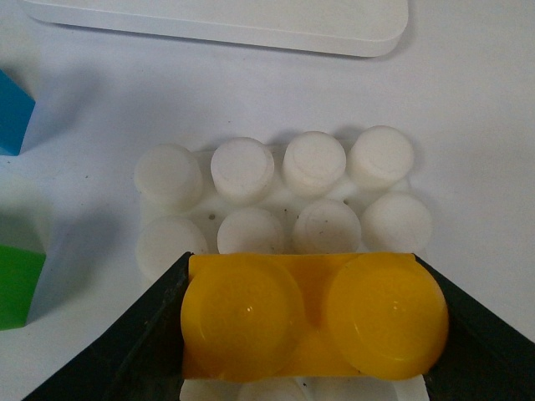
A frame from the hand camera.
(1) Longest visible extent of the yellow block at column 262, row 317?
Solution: close to 5.7 centimetres
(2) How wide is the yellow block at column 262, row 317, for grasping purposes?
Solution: That'd be about 2.8 centimetres.
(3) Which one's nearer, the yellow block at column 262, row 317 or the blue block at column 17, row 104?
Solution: The yellow block is nearer.
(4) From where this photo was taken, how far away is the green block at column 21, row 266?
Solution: About 12.9 centimetres.
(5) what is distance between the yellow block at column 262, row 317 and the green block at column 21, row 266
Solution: It's about 11.2 centimetres.
